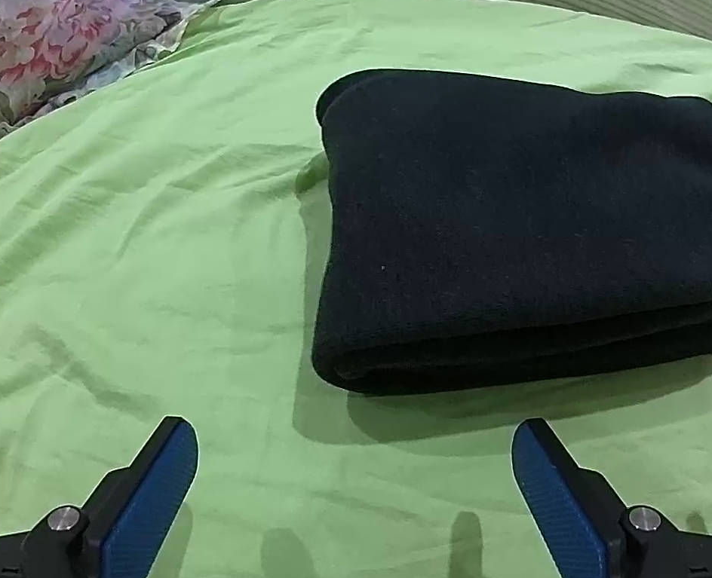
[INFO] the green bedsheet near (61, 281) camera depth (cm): 22.0
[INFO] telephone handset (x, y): not visible
